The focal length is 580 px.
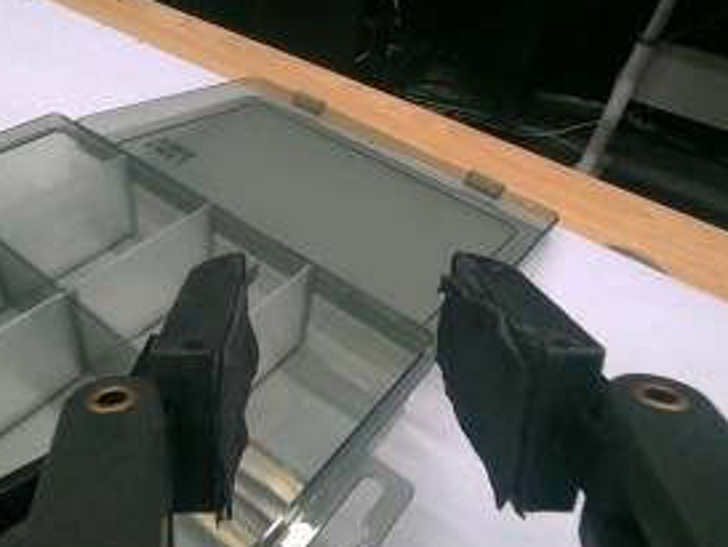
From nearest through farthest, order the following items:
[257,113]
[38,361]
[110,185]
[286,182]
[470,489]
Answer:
[38,361]
[470,489]
[110,185]
[286,182]
[257,113]

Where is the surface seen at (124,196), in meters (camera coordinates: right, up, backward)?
(-0.102, 0.033, -0.235)

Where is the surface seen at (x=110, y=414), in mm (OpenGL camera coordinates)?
(-28, -15, -60)

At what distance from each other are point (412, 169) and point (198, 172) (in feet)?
0.380

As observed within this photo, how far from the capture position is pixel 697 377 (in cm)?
24.9

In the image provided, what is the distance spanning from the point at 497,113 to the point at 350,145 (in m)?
1.471

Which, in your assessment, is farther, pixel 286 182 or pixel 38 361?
pixel 286 182

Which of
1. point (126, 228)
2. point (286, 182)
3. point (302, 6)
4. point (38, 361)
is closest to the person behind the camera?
point (38, 361)

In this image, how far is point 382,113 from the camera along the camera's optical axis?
0.416m

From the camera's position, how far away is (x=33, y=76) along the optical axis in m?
0.347

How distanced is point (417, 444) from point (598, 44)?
1864 mm

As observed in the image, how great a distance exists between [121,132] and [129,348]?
195 mm

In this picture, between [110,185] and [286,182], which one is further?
[286,182]

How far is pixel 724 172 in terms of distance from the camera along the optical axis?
177.5 cm

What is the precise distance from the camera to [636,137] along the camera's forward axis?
1.854m

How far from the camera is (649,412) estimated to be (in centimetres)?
6.7

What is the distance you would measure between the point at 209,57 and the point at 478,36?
142.7 cm

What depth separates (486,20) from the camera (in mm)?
1649

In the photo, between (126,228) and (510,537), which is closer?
(510,537)

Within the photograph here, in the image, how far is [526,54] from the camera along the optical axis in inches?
60.43

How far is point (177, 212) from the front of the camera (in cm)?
22.9

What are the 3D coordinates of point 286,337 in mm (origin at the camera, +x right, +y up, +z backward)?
(-28, -23, -207)

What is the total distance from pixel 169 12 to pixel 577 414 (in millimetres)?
533
